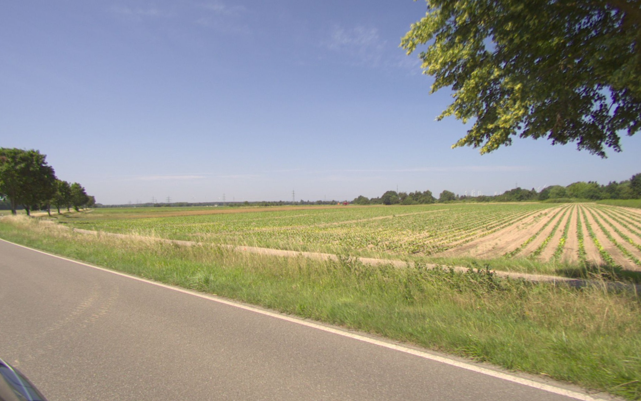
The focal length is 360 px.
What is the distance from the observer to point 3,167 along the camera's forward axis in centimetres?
4827

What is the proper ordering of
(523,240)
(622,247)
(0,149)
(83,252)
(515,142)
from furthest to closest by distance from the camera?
1. (0,149)
2. (523,240)
3. (622,247)
4. (83,252)
5. (515,142)

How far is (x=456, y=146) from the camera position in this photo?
643cm

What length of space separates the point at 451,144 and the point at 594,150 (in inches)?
138

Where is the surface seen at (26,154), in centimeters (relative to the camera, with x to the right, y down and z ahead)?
(-4436, -679, 5365)

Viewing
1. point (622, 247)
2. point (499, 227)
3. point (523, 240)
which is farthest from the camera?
point (499, 227)

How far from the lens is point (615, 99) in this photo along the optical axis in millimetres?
6823

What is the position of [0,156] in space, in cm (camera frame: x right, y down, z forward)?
(-4473, -596, 4965)

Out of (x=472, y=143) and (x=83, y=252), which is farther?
(x=83, y=252)

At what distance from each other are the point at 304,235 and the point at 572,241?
58.9ft

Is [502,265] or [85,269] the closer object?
[85,269]

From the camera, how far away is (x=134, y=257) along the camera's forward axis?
1029 cm

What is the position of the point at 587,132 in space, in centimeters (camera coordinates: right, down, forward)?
(522, -128, 726)

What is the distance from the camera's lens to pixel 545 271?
34.2 ft

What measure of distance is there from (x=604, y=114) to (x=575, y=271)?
497 cm

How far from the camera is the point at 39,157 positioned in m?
53.0

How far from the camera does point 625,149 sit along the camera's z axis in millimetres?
7185

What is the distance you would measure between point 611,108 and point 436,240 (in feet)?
59.2

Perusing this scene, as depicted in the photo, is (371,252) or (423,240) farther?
(423,240)

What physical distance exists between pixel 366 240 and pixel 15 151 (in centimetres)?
5746

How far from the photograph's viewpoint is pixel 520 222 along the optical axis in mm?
39271

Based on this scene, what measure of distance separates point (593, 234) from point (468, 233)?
7.78 metres

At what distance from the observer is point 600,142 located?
7.42 m
